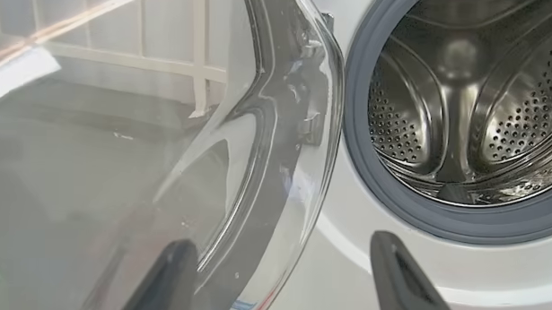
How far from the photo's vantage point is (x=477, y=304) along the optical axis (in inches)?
19.50

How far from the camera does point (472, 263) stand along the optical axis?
501 millimetres

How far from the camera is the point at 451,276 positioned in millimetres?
511

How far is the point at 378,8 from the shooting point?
409mm

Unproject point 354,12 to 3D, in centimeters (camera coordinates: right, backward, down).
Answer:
(7.6, -42.0, -13.7)

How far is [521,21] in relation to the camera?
2.044 ft

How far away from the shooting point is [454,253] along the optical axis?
1.650 ft

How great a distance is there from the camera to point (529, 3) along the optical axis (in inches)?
23.76

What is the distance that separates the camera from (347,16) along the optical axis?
424mm

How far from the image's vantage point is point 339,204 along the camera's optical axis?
1.664ft

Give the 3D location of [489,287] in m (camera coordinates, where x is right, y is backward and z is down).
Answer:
(0.251, -0.500, 0.156)

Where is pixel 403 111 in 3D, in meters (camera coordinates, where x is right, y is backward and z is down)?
(0.213, -0.728, -0.073)
